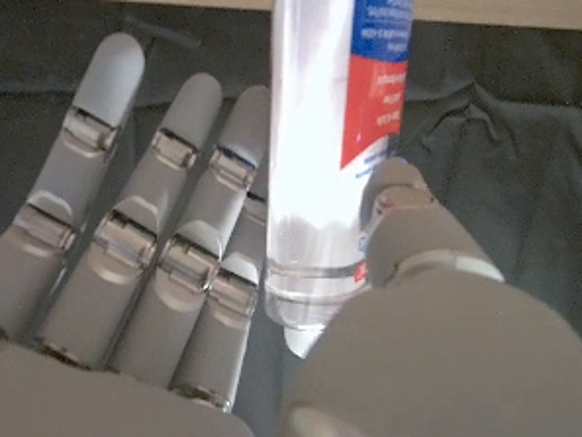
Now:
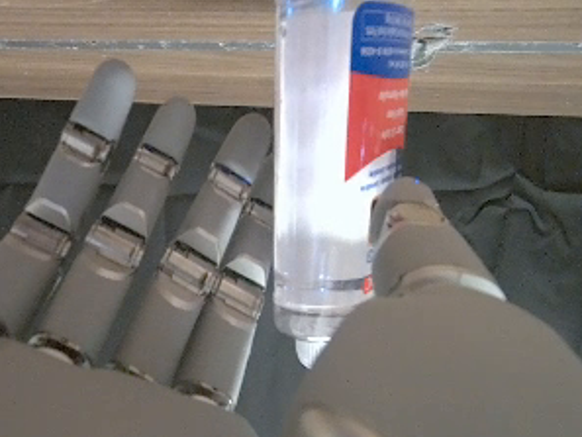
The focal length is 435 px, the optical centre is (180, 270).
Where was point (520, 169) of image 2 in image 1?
[478, 79]
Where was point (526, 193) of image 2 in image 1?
[483, 102]
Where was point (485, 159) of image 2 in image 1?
[447, 68]
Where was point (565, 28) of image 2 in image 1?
out of view
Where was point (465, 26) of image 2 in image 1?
out of view
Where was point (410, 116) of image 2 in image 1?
hidden
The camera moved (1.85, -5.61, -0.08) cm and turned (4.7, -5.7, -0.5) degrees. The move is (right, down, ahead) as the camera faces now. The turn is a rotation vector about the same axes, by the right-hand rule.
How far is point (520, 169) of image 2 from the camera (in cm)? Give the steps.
In image 1: (478, 79)
Lens distortion: small, but non-square pixels can throw off triangulation
Estimated depth ≈ 47.9 cm
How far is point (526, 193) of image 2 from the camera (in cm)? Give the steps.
In image 1: (483, 102)
Lens distortion: small, but non-square pixels can throw off triangulation
Estimated depth ≈ 48.2 cm
